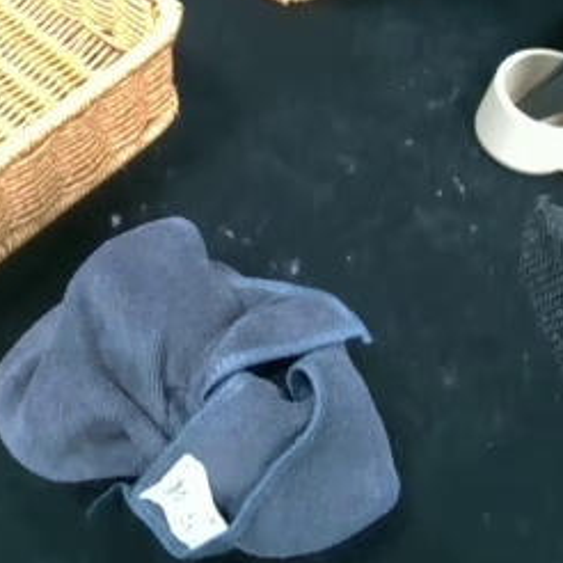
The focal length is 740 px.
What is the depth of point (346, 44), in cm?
43.0
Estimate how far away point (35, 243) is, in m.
0.366
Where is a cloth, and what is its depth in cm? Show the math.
Location: (193, 392)
Edges: (53, 308), (390, 507)
Span in pixels = sqrt((390 - 53)^2 + (507 - 308)^2) = 391 px
Actual span ≈ 14.9 cm
Distance from the camera = focal length * actual span / span in pixels = 740 * 14.9 / 391 = 28.2 cm
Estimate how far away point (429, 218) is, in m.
0.373
